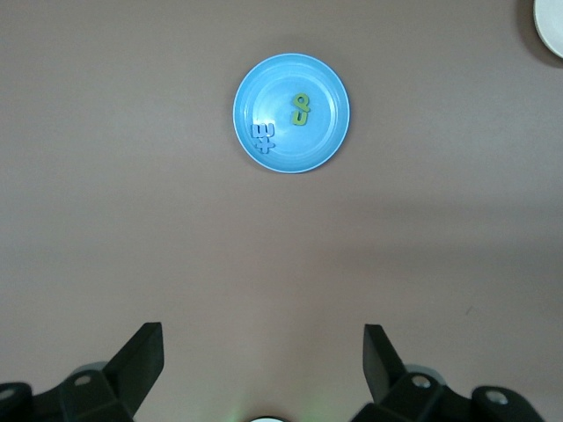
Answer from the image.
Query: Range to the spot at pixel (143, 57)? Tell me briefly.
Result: Around 601 mm.
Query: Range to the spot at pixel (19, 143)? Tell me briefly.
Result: Around 634 mm.
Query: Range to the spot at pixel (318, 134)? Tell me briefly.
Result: Around 605 mm.
